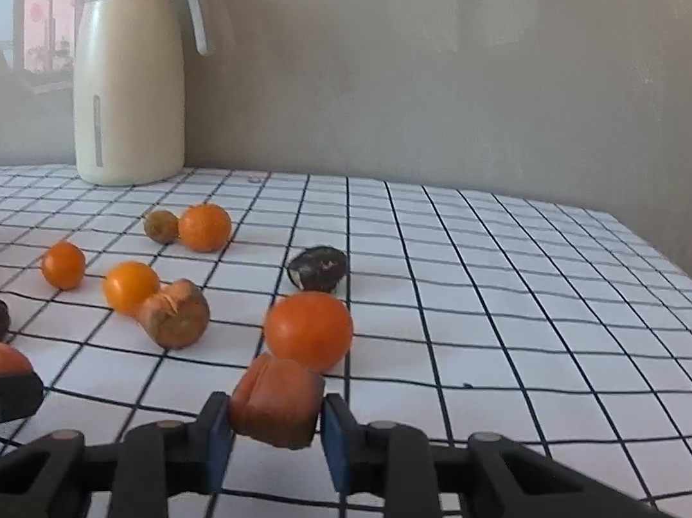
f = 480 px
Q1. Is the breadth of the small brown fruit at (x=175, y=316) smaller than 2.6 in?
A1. Yes

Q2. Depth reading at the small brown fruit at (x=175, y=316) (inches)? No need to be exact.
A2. I'd say 9 in.

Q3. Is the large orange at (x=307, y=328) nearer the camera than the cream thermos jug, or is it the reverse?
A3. Closer: the large orange

